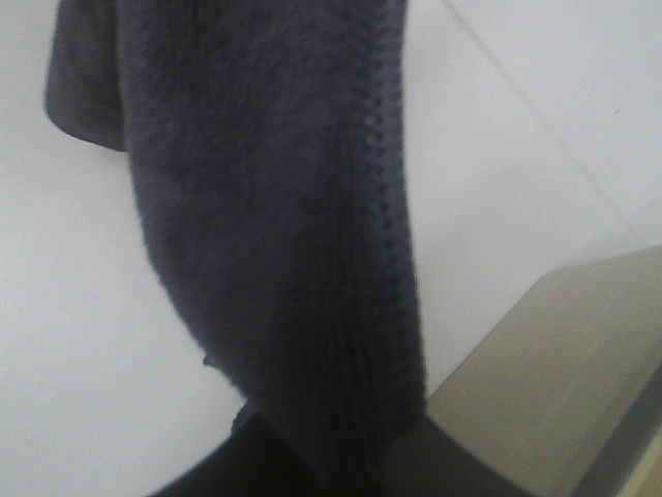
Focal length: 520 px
Say the depth of the spot at (41,449).
1) 63.8 centimeters 2) 33.2 centimeters 3) 17.3 centimeters 4) 9.0 centimeters
2
Checking: how far is the spot at (539,296) from my camera right now?
1) 95.6 centimeters 2) 46.4 centimeters
2
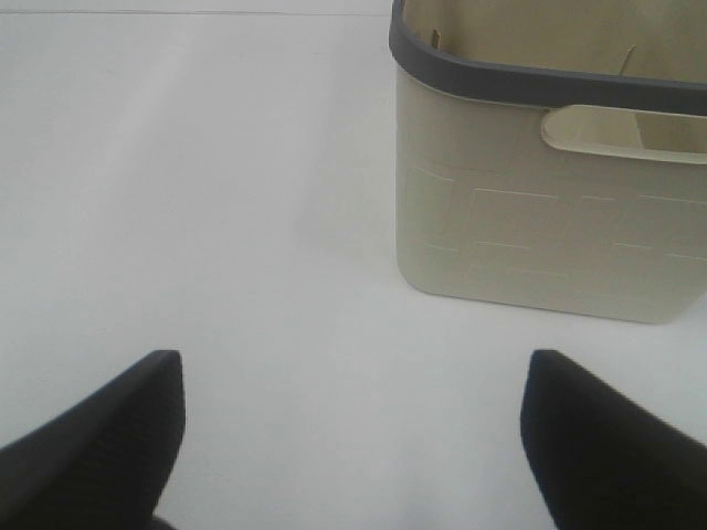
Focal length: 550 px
Say the depth of the spot at (227,62).
1) 62.1 centimeters 2) 32.1 centimeters
1
Checking: how far is the cream bin at pixel (531,220) from my camera right now?
1) 32.6 centimeters 2) 18.8 centimeters 3) 56.4 centimeters 4) 97.7 centimeters
1
